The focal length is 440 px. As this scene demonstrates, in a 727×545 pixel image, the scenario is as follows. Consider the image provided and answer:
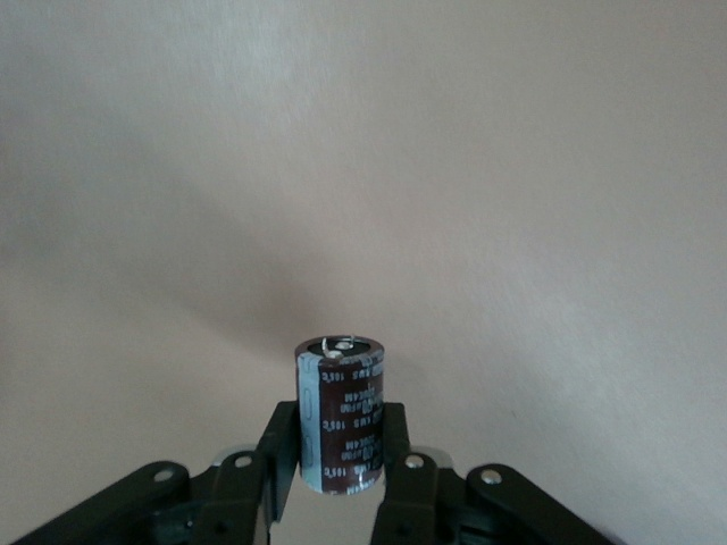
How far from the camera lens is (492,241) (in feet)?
0.694

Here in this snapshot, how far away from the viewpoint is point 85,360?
217 mm

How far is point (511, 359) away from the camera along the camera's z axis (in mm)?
223

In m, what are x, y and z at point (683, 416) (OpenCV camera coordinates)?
(0.168, 0.074, 0.232)

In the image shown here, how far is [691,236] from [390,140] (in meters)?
0.155

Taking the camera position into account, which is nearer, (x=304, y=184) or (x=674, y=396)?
(x=304, y=184)

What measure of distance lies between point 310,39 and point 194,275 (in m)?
0.120

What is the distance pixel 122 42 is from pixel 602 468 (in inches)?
12.45

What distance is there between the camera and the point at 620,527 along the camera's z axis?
0.244 metres

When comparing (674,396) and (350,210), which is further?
(674,396)

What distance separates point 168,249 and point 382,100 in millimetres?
121

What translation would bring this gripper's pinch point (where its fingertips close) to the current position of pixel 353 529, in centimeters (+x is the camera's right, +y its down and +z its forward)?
(0.3, 7.6, 7.5)

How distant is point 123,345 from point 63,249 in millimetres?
54

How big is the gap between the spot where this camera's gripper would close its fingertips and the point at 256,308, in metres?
0.082

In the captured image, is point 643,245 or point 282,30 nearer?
point 282,30

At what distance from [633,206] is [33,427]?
1.046 ft

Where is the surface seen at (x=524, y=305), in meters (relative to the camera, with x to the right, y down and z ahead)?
(0.078, 0.014, 0.218)

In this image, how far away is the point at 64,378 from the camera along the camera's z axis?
0.219 metres

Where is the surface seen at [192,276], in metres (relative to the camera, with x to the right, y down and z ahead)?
(-0.084, 0.000, 0.211)

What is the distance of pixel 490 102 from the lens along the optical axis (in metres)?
0.200

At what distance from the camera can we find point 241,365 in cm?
22.0

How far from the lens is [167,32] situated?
0.191 metres

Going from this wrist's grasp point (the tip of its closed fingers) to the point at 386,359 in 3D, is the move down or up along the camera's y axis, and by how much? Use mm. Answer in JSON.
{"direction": "up", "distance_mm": 21}

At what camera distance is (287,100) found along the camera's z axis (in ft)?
0.647

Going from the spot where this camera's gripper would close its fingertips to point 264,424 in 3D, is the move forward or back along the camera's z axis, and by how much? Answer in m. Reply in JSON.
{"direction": "forward", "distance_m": 0.062}
